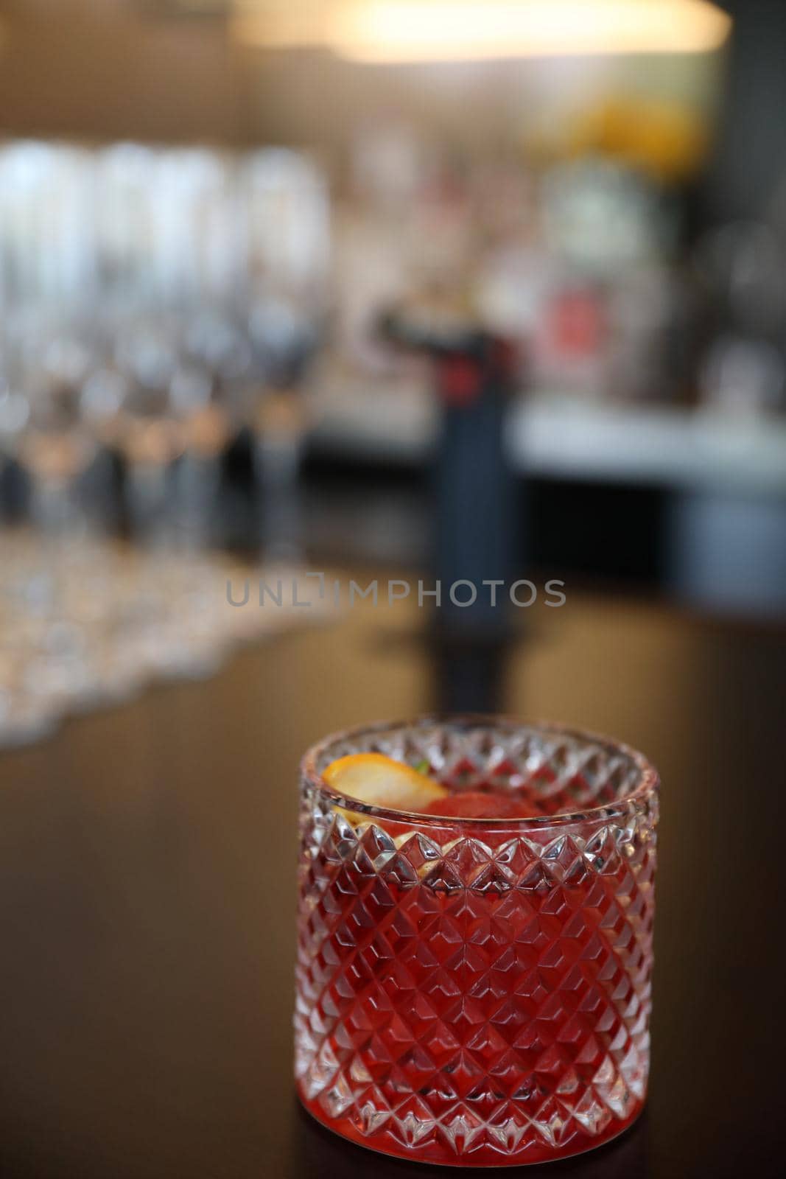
Input: Width of the diamond pattern glass at pixel column 479, row 947 please.
Output: Around 79 millimetres, I'd say.
Input: Need depth of the citrus garnish from the camera.
Output: The depth is 524 millimetres.
Input: camera to the diamond pattern glass at pixel column 479, row 947 distance pls
Output: Looks like 484 millimetres.
